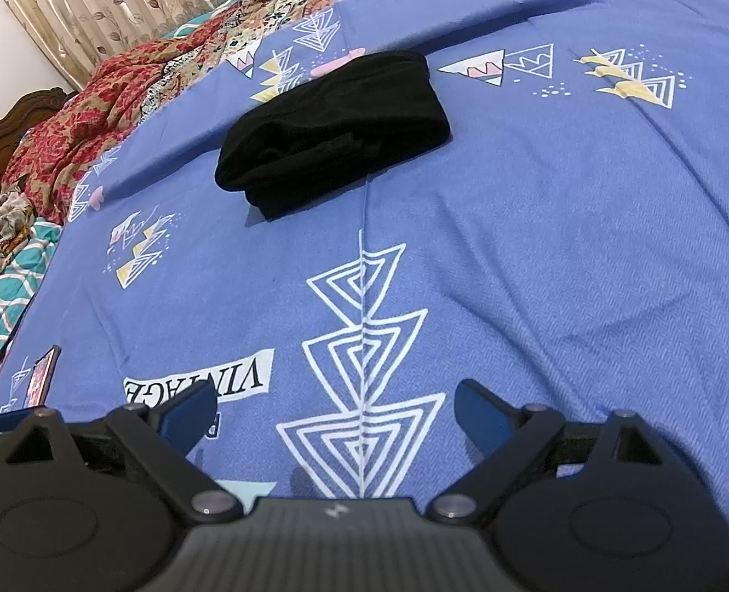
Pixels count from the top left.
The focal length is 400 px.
The range from the camera to the point at <577, 229> is 20.5 cm.
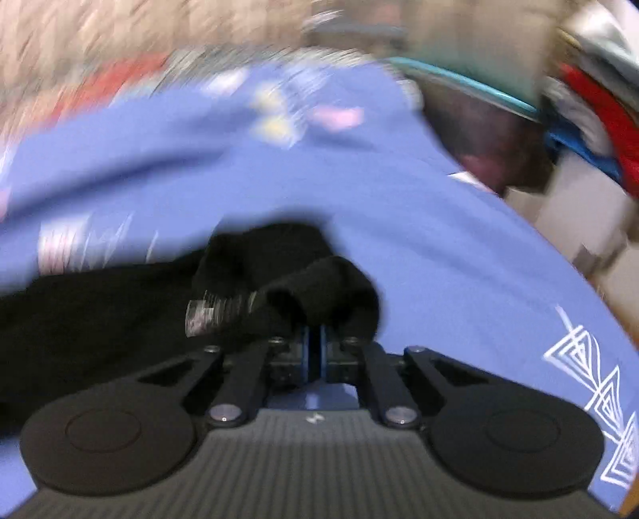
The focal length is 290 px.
The range from the camera to the point at <173, 287> is 19.3 cm.
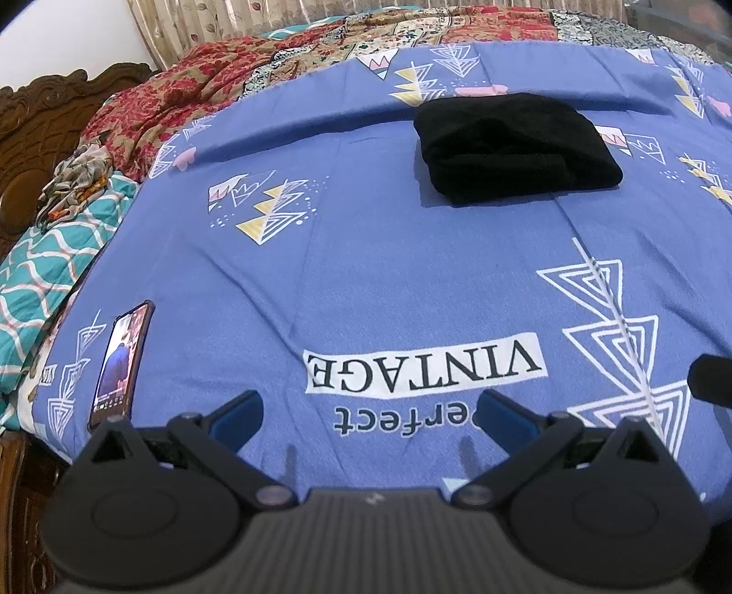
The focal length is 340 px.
The range from the camera to the point at <400, 29> is 63.1 cm.
